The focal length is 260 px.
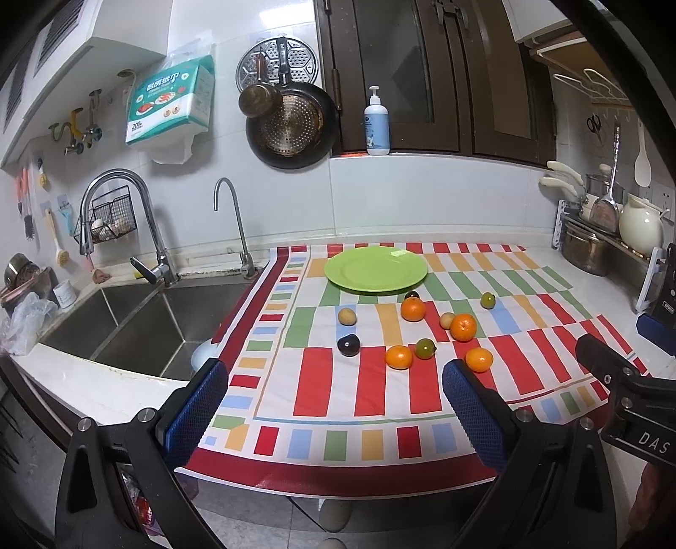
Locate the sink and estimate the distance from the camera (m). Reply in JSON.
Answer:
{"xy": [127, 325], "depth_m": 0.494}

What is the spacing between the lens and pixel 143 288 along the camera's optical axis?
665 millimetres

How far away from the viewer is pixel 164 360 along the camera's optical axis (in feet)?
2.025

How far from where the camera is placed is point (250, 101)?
42.8cm

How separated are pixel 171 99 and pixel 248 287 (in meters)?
0.511

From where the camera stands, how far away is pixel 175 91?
1.294 feet

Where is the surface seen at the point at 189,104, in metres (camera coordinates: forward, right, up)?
(0.407, -0.328, 0.413)

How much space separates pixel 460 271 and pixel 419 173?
0.266m

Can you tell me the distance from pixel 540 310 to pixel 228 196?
0.778 meters

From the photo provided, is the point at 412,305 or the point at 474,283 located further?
the point at 474,283

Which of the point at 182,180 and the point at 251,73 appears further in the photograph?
the point at 182,180

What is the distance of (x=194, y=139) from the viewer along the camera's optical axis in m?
0.548

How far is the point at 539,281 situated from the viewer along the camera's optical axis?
0.461m

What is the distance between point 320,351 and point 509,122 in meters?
0.828

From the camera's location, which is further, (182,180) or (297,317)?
(182,180)

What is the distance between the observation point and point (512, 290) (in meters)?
0.441

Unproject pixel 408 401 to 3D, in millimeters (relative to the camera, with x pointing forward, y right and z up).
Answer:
(268, 84, -131)

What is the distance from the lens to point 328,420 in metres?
0.256
